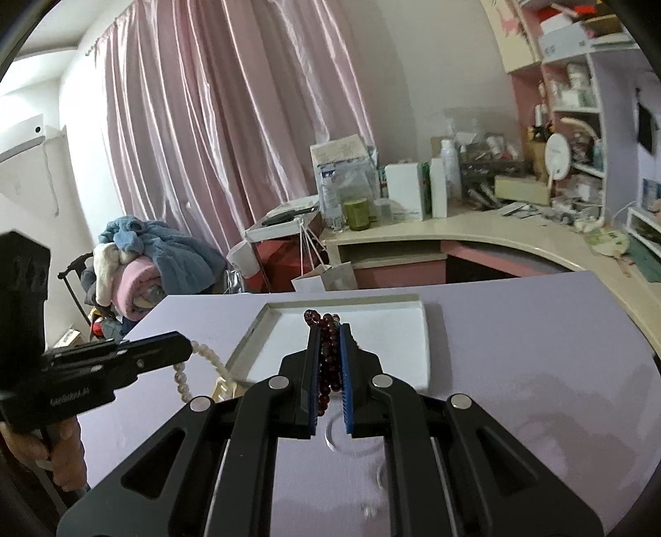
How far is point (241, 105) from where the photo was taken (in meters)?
0.966

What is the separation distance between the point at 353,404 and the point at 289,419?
0.020 metres

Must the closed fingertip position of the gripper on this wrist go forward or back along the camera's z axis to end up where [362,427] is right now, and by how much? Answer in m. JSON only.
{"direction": "back", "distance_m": 0.066}

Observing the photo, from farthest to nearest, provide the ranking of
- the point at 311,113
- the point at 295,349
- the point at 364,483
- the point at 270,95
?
the point at 311,113, the point at 270,95, the point at 295,349, the point at 364,483

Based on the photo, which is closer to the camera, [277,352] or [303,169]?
[277,352]

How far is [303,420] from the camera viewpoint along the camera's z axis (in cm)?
6.3

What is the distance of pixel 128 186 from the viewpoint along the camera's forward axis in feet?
4.210

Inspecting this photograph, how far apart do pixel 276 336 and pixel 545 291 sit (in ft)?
1.675

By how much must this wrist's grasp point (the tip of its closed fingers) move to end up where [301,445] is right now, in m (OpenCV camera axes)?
(-0.035, 0.172, 0.117)

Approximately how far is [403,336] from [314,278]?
44.3 centimetres

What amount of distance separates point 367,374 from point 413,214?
790 millimetres

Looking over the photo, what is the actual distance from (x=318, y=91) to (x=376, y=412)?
3.814ft

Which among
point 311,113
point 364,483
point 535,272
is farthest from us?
point 311,113

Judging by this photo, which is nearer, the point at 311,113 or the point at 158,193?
the point at 311,113

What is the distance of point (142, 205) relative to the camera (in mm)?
1287

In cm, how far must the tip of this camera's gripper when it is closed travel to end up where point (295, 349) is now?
29.2

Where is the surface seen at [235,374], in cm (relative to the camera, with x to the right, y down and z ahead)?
(-15.1, 16.8, 36.2)

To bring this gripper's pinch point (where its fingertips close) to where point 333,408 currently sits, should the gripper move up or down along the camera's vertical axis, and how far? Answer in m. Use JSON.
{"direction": "down", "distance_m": 0.140}

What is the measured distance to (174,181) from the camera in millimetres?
1199

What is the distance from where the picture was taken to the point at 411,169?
72.6cm

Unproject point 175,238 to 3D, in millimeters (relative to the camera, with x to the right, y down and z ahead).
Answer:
(-810, -157, 1157)

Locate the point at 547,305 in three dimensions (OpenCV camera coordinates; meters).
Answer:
(0.376, 0.065, 0.317)

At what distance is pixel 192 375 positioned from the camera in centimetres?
38.3

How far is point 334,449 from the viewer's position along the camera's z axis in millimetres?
236

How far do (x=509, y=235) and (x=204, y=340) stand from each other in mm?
810

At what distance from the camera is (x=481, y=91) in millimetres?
763

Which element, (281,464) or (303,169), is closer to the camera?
(281,464)
